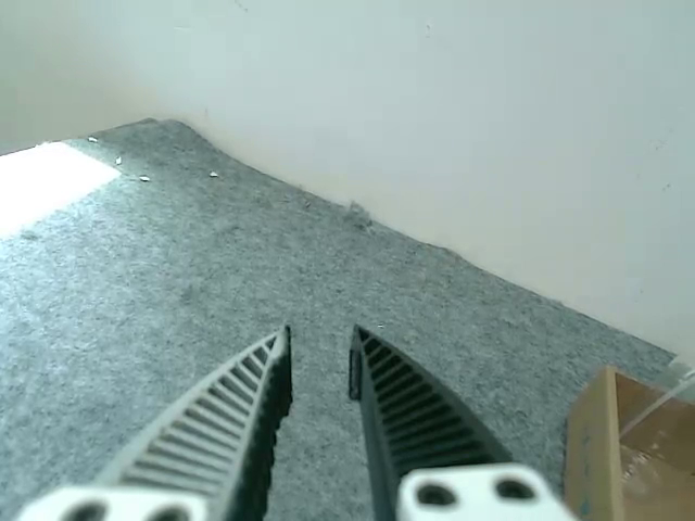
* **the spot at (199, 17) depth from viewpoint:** 0.491 metres
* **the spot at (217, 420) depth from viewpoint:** 0.095 metres
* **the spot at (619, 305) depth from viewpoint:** 0.436 metres
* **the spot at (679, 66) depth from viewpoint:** 0.344 metres
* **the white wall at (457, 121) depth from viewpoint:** 0.441 metres
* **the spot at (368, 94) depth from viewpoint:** 0.463 metres
